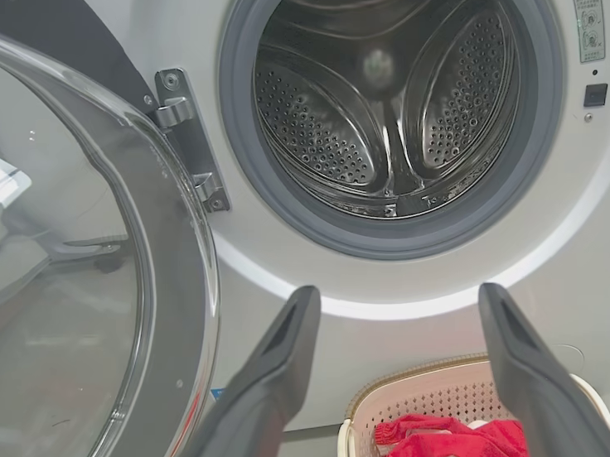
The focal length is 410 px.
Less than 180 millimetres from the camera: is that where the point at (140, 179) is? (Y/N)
N.

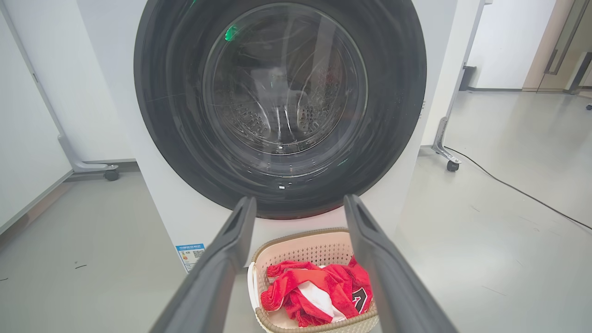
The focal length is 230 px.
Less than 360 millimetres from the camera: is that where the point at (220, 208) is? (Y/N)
N.

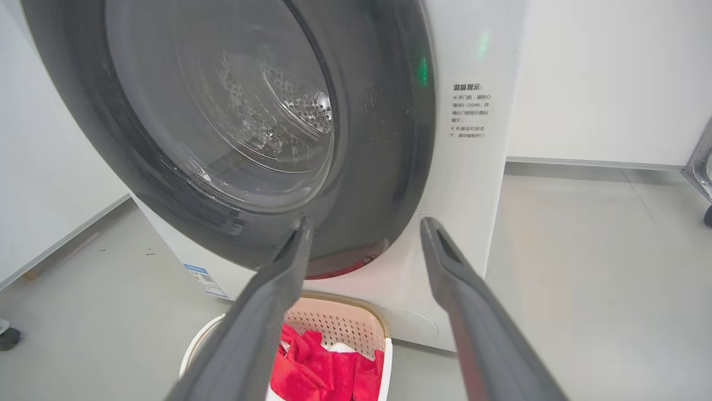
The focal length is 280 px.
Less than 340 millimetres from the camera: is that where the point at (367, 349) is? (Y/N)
N.

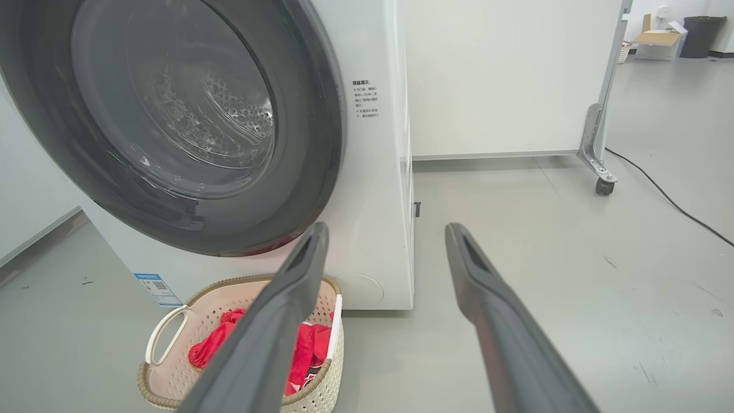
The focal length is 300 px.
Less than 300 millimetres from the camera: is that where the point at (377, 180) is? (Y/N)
N.

